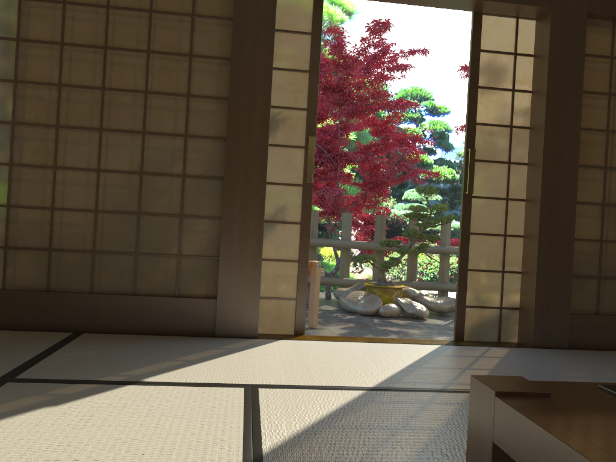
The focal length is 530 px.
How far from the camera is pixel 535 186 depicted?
3557 millimetres

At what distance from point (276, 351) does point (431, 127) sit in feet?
25.6

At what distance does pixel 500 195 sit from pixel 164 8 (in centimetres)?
251

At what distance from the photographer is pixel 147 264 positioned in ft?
10.8

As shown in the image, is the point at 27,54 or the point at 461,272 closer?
the point at 27,54

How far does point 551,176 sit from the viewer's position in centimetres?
349

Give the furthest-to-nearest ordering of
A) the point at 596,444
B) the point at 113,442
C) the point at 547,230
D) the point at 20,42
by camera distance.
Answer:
the point at 547,230 > the point at 20,42 > the point at 113,442 > the point at 596,444

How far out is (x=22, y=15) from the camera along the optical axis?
10.5ft

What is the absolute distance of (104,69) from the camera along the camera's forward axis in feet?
10.7

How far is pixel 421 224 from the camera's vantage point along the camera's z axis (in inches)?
215

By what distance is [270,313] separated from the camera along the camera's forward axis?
3493mm

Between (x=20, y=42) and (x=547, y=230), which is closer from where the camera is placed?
(x=20, y=42)

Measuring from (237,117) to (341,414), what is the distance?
196 centimetres

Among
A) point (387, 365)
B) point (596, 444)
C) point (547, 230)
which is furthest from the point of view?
point (547, 230)

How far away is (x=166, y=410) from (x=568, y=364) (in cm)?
229

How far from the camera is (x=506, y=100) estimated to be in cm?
367

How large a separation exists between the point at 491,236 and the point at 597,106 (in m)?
1.14

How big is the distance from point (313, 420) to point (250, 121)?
1.96m

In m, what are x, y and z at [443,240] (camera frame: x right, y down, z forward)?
(1.60, 0.12, 6.31)

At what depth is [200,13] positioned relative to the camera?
3.32m

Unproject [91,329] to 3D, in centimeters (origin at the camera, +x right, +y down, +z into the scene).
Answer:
(-131, 59, 321)

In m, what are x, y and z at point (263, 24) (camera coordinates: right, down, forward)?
(-0.27, -1.26, 3.27)

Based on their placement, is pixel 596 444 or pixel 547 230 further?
pixel 547 230
